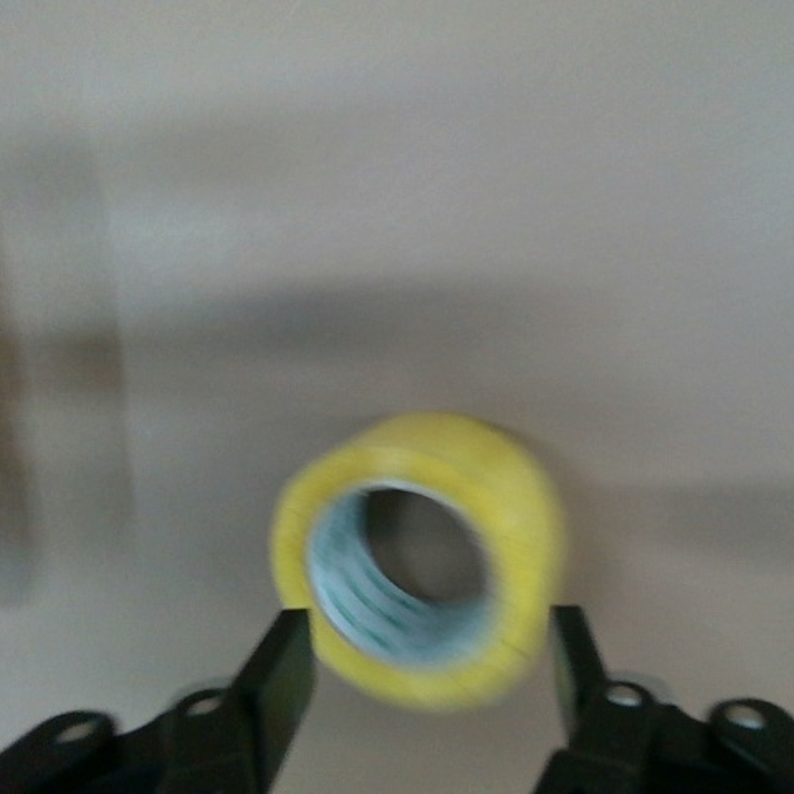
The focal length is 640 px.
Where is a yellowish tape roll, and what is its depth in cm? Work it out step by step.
Position in the image: (417, 654)
Edges: (349, 441), (511, 684)
Span in pixels = √((511 − 349)² + (684 − 441)²) = 292 px
Physical span ≈ 10.9 cm
Depth = focal length × physical span / span in pixels = 640 × 10.9 / 292 = 23.9 cm
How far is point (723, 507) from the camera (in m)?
0.251
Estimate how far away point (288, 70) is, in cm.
26.1
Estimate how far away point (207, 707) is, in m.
0.111
